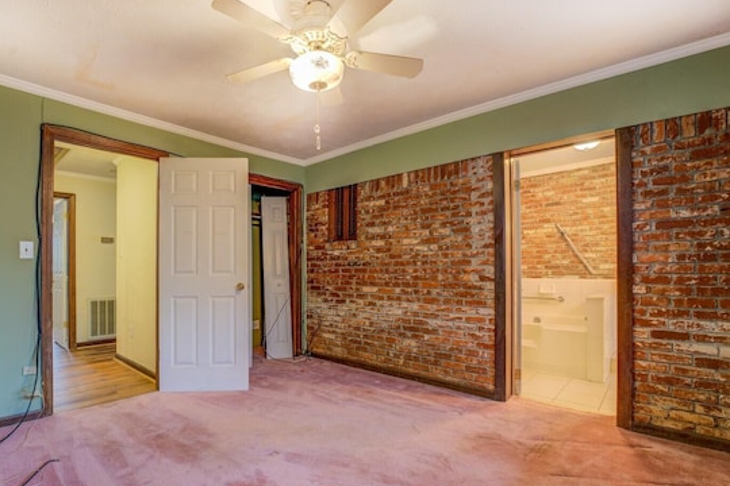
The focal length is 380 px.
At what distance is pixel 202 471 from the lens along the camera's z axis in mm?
1930

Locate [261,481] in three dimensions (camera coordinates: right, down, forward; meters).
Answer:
(-0.53, 1.21, 1.87)

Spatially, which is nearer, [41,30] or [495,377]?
[41,30]

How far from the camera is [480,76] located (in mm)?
2743

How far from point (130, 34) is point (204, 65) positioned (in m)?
0.45

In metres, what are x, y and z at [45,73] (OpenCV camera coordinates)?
(-2.16, -1.14, 2.47)

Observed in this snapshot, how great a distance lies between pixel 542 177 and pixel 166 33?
4.48 metres

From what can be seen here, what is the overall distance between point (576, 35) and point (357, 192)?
7.67 ft

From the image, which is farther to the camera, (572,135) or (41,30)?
(572,135)

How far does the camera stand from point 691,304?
7.86 ft

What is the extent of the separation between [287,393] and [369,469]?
1375 millimetres

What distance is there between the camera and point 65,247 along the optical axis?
197 inches

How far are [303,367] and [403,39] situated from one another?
3211 mm

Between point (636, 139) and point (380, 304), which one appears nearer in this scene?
point (636, 139)

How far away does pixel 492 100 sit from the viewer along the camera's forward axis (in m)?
3.16

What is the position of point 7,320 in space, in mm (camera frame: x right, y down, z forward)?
(-2482, 539, 2480)

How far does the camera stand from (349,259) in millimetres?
4173

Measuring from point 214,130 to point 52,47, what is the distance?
1.49m

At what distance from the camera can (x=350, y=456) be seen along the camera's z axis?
215 cm

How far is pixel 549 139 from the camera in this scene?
116 inches

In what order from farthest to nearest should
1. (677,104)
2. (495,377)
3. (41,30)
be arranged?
(495,377) > (677,104) > (41,30)

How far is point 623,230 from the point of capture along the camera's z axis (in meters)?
2.60

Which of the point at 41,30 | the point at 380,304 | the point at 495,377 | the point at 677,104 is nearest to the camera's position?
the point at 41,30
